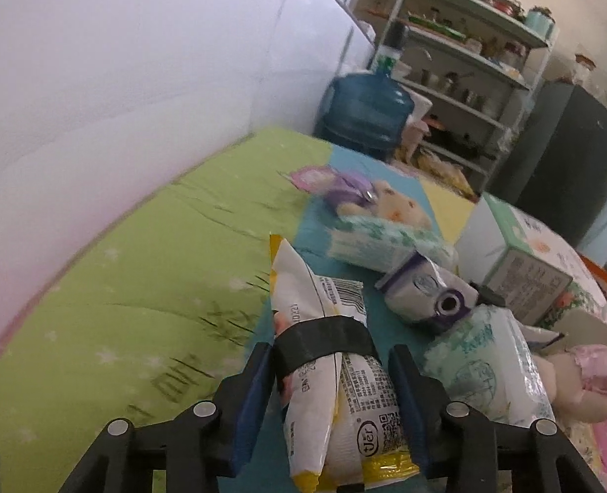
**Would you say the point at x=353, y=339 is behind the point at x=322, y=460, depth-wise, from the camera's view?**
Yes.

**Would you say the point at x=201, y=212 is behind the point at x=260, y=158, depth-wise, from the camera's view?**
No.

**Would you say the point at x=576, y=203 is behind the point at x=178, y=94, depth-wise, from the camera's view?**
Yes.

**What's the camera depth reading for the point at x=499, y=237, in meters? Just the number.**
0.174

